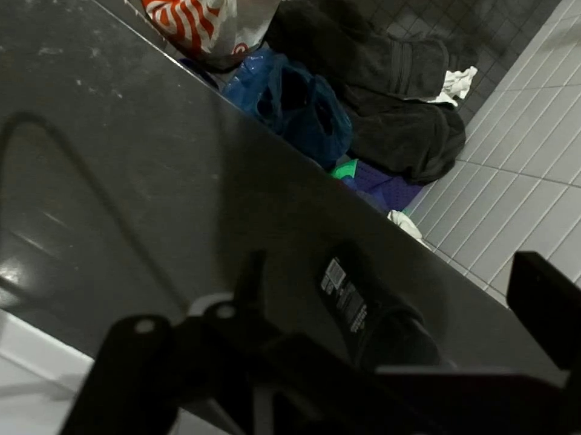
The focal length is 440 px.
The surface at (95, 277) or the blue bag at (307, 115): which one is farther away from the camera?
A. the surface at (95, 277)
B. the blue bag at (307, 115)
B
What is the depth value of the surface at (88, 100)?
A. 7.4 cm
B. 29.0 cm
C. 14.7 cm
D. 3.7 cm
B
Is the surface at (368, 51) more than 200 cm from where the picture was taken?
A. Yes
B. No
B
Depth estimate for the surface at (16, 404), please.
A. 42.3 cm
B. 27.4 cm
B
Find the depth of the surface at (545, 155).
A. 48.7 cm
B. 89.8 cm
B
